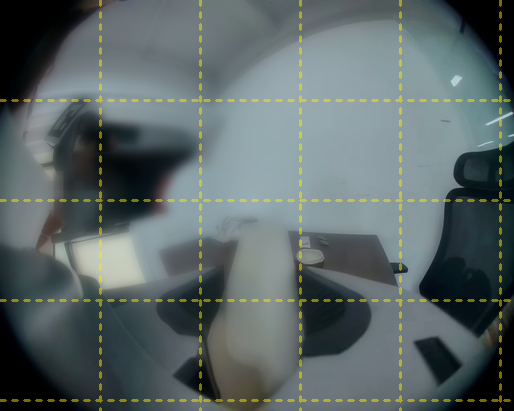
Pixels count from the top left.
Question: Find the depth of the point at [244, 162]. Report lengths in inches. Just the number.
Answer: 48.6

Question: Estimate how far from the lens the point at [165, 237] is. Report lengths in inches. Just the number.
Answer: 51.1

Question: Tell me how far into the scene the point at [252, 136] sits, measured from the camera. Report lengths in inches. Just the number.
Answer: 44.1

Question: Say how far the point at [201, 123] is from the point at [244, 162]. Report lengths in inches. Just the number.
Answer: 36.7

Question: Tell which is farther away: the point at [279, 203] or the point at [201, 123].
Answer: point at [201, 123]

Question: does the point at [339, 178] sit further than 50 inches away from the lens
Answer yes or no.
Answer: No.

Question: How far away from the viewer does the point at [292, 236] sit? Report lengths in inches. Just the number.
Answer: 33.2

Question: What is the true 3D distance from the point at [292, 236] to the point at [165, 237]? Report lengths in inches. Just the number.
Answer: 58.3

